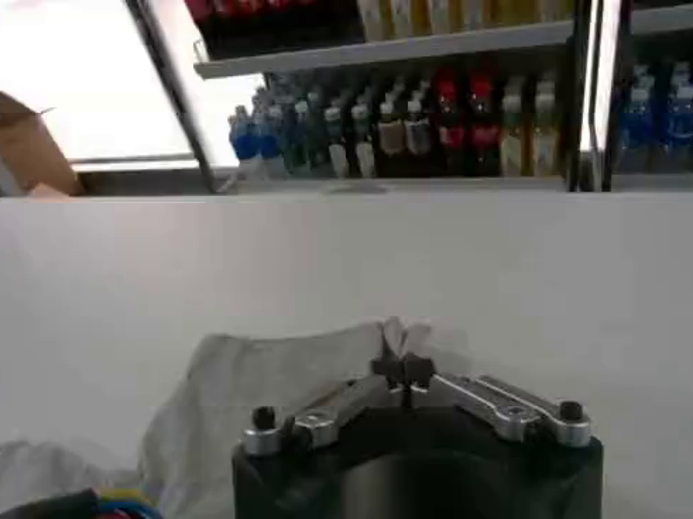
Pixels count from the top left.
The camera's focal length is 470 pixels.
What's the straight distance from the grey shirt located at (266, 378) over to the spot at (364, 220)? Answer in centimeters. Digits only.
14.2
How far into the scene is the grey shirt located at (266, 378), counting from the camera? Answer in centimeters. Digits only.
23.5
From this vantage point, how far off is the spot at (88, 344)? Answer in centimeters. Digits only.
29.8
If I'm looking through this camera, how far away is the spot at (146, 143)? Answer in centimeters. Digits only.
237.8
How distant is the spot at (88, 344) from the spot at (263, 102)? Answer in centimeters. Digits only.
121.9
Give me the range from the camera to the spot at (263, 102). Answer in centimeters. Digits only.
140.2
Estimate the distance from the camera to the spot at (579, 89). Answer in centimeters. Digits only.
84.6
